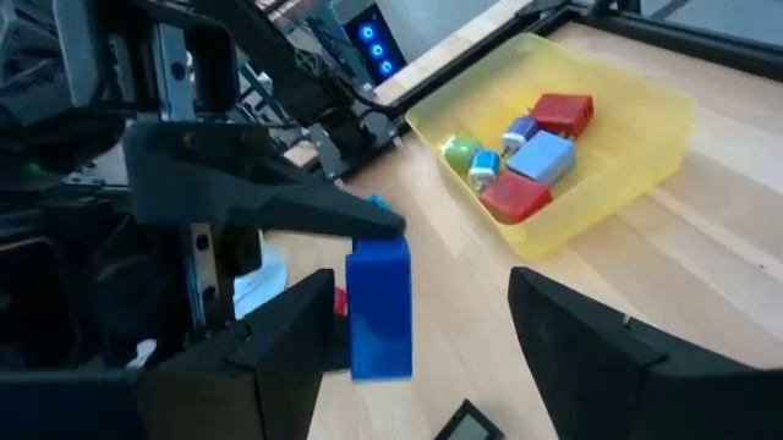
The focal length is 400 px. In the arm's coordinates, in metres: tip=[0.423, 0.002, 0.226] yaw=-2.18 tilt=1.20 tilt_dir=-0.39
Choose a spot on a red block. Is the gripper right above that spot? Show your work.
Red block: pixel (515, 196)
Where the gripper would land: (428, 285)
Error right in the image ~ 0.014 m
Error up in the image ~ 0.226 m
Image right, in the arm's axes = (cos(yaw), sin(yaw)) = (cos(-2.18), sin(-2.18)) = (-0.572, -0.820)
Image up, in the arm's axes = (-sin(yaw), cos(yaw)) = (0.820, -0.572)
Move = error right * image right + error up * image up = 0.014 * (-0.572, -0.820) + 0.226 * (0.820, -0.572) = (0.177, -0.141) m
Target = tip + move = (0.423, 0.002) + (0.177, -0.141) = (0.600, -0.139) m
Distance to move = sqrt(0.177**2 + (-0.141)**2) = 0.226 m
Lined up (within 0.02 m)? 0.226 >= 0.02, so no
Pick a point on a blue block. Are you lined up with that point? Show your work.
Blue block: pixel (545, 158)
Where the gripper would land: (428, 285)
Error right in the image ~ 0.052 m
Error up in the image ~ 0.261 m
Image right, in the arm's axes = (cos(yaw), sin(yaw)) = (cos(-2.18), sin(-2.18)) = (-0.572, -0.820)
Image up, in the arm's axes = (-sin(yaw), cos(yaw)) = (0.820, -0.572)
Move = error right * image right + error up * image up = 0.052 * (-0.572, -0.820) + 0.261 * (0.820, -0.572) = (0.184, -0.192) m
Target = tip + move = (0.423, 0.002) + (0.184, -0.192) = (0.607, -0.190) m
Distance to move = sqrt(0.184**2 + (-0.192)**2) = 0.266 m
Lined up (within 0.02 m)? 0.266 >= 0.02, so no
